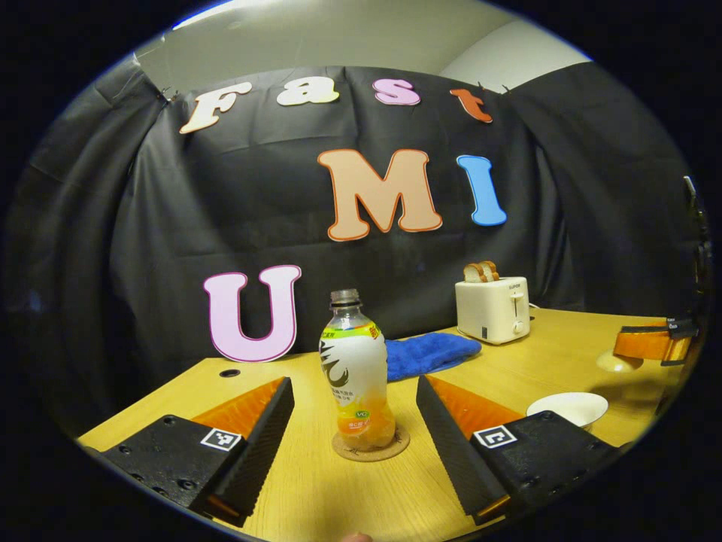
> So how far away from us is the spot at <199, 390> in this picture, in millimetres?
I'd say 361 millimetres.
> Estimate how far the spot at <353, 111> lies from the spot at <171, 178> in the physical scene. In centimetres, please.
I get 65 centimetres.
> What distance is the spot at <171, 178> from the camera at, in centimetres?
Somewhere near 54 centimetres.
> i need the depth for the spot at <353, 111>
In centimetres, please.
It's roughly 63 centimetres from the lens.
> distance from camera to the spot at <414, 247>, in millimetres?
Estimated at 649 millimetres.
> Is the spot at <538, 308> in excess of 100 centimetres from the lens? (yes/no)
no
